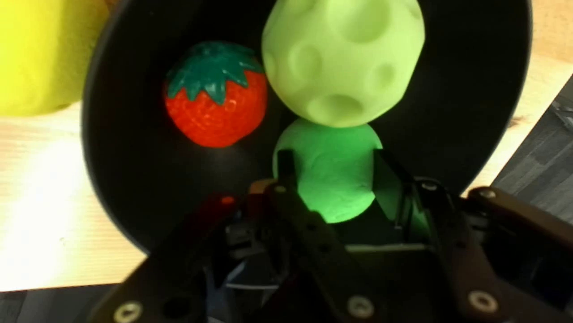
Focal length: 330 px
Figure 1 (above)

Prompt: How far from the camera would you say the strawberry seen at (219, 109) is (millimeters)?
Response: 136mm.

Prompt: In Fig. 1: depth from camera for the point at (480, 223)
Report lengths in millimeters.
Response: 116mm.

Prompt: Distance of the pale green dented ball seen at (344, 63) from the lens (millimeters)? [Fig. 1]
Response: 114mm.

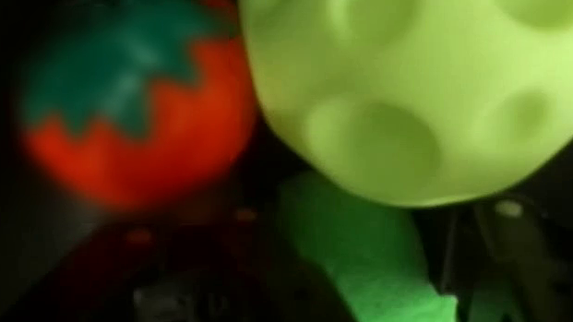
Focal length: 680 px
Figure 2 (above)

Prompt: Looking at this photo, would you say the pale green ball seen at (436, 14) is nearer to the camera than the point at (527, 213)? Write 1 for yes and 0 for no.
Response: 1

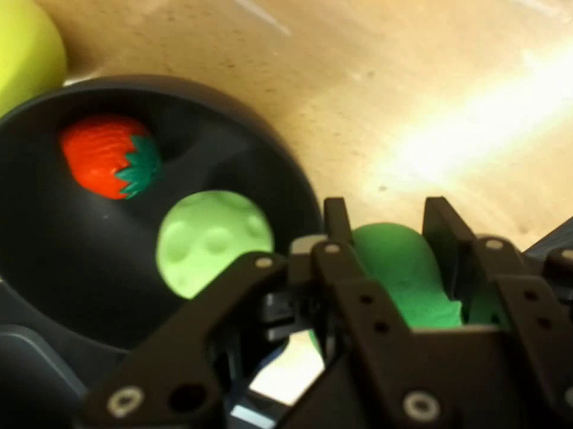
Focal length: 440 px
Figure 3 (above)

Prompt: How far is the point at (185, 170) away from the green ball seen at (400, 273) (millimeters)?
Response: 167mm.

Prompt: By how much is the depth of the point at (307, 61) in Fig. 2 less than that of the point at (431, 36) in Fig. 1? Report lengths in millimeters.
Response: 65mm.

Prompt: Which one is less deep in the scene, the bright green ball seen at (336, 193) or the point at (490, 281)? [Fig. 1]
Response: The point at (490, 281).

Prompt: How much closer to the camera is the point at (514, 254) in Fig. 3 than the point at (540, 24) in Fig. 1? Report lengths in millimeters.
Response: 87mm.

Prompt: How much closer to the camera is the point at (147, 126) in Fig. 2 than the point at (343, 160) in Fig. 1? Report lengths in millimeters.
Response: 40mm.

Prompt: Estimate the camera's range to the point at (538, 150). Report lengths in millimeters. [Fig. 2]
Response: 110mm.

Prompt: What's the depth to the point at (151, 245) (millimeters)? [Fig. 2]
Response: 117mm.

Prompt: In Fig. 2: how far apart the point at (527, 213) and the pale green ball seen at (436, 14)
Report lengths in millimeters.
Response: 46mm.

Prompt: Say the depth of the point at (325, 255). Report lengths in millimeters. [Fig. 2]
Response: 139mm.

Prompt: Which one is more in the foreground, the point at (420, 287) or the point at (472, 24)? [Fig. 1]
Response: The point at (420, 287).

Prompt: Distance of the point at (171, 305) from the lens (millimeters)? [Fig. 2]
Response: 112mm.

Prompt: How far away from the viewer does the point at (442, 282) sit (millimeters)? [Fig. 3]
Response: 138mm.

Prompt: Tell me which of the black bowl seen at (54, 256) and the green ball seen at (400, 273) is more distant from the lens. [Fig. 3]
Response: The black bowl.

